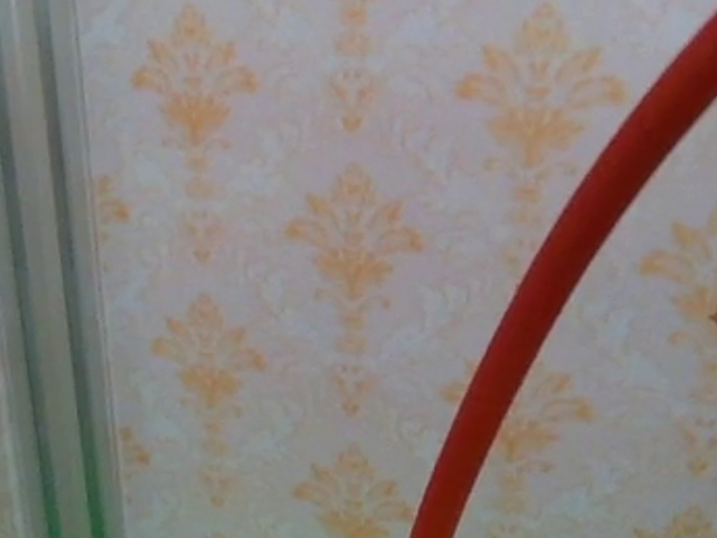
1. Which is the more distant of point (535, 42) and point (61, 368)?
point (61, 368)
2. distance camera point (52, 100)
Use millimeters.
roughly 361mm
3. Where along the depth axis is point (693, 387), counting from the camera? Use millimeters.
roughly 296mm
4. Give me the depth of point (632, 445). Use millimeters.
roughly 310mm
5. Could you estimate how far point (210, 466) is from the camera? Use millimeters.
roughly 394mm
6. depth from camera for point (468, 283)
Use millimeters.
roughly 322mm
